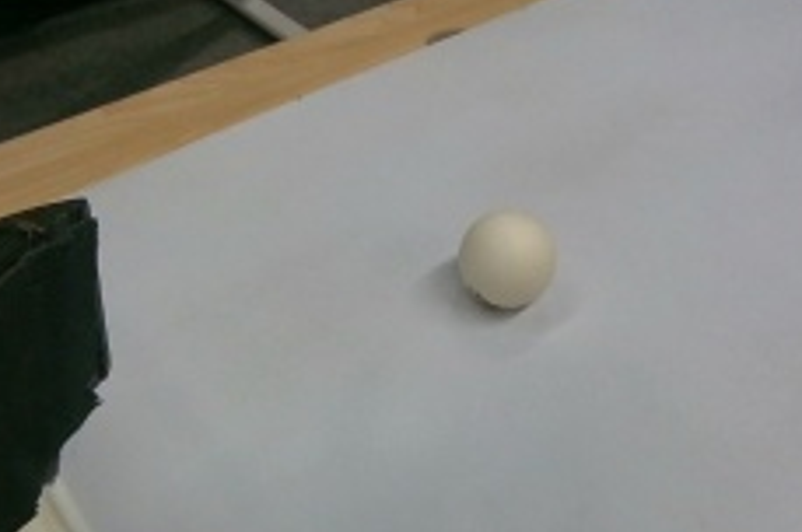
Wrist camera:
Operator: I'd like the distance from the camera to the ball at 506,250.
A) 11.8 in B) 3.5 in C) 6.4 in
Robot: A) 11.8 in
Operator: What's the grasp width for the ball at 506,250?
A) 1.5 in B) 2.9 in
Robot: A) 1.5 in
